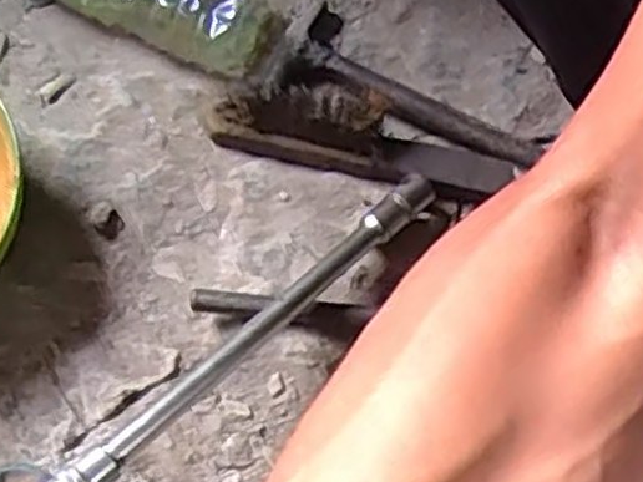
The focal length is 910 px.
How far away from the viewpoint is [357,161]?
0.593m

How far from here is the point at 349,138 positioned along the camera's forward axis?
1.901 ft

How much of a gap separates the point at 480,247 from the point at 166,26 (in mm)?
428

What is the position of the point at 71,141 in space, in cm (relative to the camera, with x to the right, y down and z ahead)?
(-16.5, -6.6, 59.9)

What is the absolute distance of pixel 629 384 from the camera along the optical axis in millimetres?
218

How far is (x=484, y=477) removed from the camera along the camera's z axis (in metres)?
0.207

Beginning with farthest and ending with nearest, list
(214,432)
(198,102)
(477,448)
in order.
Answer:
1. (198,102)
2. (214,432)
3. (477,448)

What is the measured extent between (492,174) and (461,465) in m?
0.414

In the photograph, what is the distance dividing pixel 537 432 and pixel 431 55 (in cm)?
45.5

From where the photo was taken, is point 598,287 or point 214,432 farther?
point 214,432

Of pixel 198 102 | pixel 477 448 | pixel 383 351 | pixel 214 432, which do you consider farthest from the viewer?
pixel 198 102

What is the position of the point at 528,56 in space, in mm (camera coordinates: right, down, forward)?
(144, -128, 638)

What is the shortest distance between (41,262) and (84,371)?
2.97 inches

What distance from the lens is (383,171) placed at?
0.595m

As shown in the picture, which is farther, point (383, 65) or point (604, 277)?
point (383, 65)

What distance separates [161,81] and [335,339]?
0.712ft

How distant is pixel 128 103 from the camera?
24.18 inches

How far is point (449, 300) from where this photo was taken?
0.222 meters

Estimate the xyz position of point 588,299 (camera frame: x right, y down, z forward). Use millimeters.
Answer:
(65, 14, 225)

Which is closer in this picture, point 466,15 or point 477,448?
point 477,448

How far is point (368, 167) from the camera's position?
59.5 centimetres

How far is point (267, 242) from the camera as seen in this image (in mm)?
571

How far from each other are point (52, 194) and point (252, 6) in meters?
0.178
